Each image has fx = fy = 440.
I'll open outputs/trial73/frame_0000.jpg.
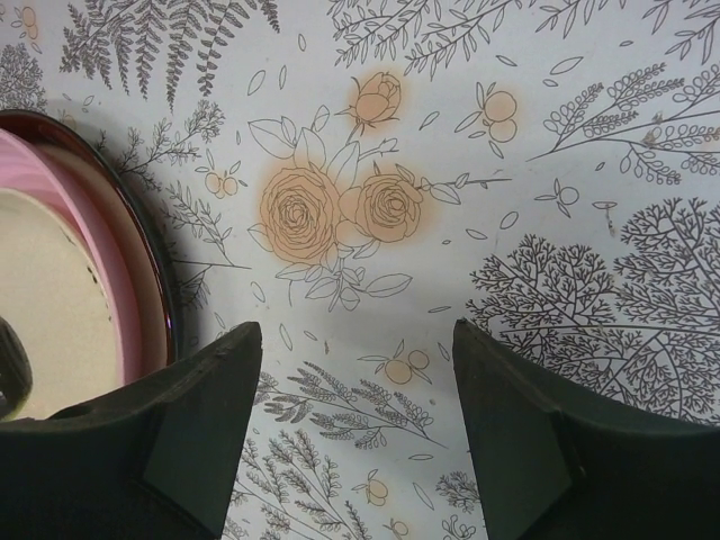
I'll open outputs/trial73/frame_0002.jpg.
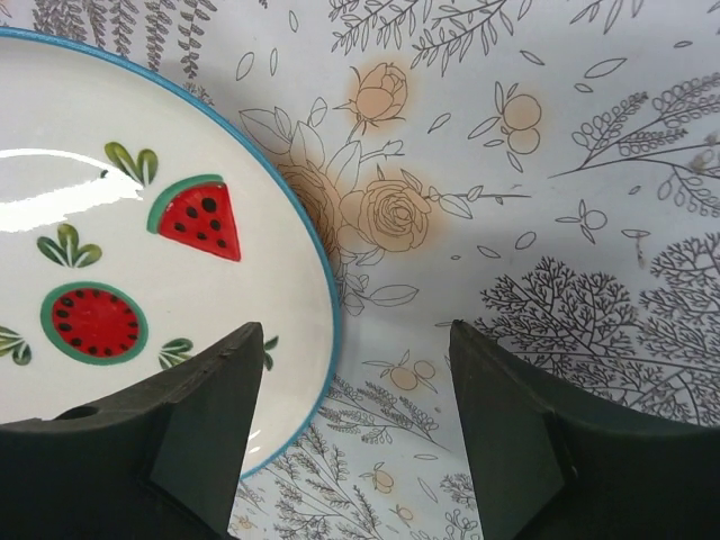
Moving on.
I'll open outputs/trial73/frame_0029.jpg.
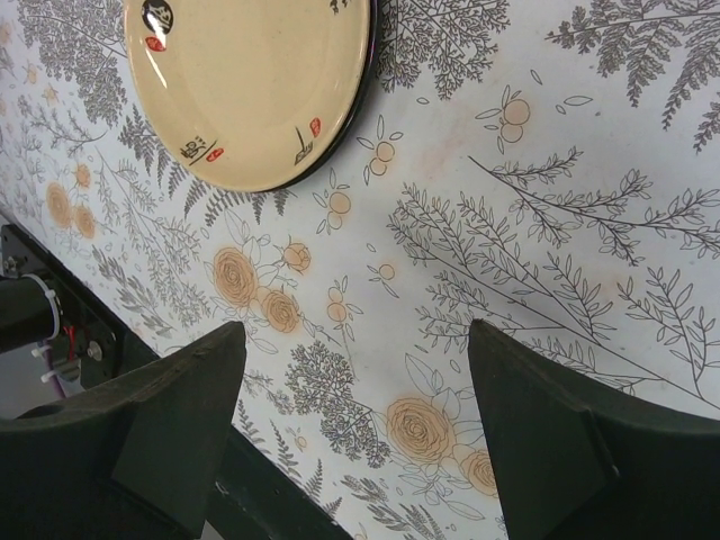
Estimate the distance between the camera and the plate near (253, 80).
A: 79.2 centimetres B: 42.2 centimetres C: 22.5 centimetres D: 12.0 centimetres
C
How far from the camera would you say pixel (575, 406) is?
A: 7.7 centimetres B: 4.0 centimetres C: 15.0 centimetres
A
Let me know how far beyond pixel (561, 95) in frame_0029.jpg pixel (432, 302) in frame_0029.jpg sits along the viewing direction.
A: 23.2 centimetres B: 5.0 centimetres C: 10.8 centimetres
B
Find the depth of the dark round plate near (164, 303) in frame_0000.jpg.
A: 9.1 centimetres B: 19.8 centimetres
B
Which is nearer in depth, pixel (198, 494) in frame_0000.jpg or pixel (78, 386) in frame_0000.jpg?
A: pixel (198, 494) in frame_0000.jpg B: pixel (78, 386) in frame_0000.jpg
A
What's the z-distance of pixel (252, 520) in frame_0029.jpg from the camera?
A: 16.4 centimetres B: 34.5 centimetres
B
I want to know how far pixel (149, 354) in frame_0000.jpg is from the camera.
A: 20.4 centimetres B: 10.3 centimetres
A
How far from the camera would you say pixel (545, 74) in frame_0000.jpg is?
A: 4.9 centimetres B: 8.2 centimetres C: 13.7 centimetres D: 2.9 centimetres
C
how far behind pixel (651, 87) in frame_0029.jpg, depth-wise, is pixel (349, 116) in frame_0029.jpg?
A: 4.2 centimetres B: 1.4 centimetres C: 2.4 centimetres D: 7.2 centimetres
A
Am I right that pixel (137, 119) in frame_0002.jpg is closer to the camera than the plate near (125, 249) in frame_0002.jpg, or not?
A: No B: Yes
B
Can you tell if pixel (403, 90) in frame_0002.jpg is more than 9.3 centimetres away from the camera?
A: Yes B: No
A
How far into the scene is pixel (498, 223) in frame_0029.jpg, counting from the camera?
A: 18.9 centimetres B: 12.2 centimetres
A
